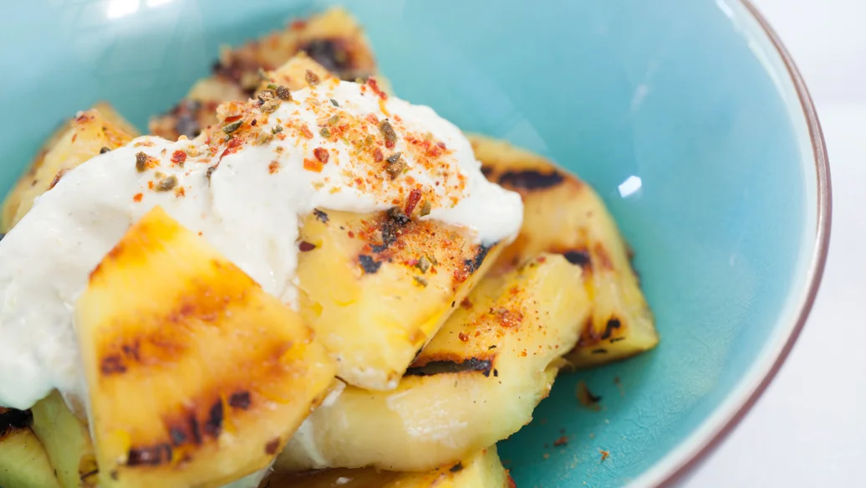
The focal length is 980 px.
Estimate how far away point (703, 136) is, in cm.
19.1
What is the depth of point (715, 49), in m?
0.190
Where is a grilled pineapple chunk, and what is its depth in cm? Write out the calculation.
Pixel: (456, 380)
Opposite edges: (285, 470), (583, 291)
Span in pixels = √((583 − 285)² + (470 − 291)²) = 348 px
Real span ≈ 5.5 cm
Depth = focal length × real span ÷ span in pixels = 980 × 5.5 ÷ 348 = 15.5 cm
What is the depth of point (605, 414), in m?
0.175
